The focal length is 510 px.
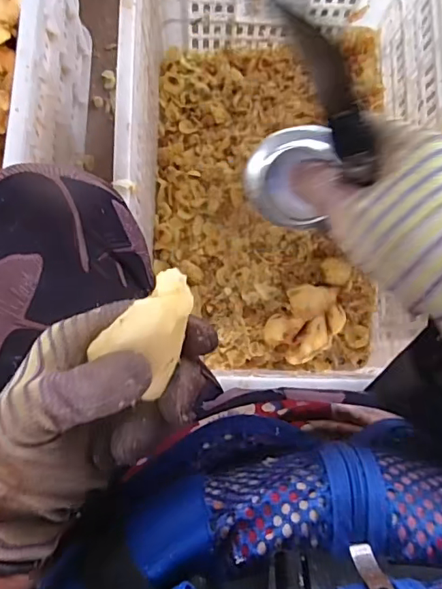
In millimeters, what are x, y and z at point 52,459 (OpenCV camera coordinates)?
(-77, 76, 236)

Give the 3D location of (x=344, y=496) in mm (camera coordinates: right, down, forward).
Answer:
(59, 95, 245)

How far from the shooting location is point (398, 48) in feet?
2.16

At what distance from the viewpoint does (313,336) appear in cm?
70.3

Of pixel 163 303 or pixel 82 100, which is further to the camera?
pixel 82 100

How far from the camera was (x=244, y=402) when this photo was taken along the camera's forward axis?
0.35 meters

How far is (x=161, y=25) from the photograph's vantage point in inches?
28.24

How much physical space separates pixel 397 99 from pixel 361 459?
0.54 m

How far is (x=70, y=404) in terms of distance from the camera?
224 mm

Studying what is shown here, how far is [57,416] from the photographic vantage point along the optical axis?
8.81 inches

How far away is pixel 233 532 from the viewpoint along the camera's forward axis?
0.24m

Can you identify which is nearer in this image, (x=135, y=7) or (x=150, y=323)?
(x=150, y=323)

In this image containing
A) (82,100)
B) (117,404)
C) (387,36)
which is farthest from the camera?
(82,100)

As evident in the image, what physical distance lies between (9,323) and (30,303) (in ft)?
0.07

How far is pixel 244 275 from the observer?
0.73 metres

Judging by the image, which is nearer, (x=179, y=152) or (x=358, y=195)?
(x=358, y=195)

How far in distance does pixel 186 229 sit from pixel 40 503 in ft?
1.74

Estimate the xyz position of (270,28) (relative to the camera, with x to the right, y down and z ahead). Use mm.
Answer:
(72, -386, 735)

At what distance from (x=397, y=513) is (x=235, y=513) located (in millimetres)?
76

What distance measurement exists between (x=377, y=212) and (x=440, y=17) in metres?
0.42

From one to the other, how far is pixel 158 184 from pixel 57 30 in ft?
0.77

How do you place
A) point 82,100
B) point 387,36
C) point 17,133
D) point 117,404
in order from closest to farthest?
point 117,404
point 17,133
point 387,36
point 82,100

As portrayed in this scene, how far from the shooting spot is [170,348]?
246 millimetres
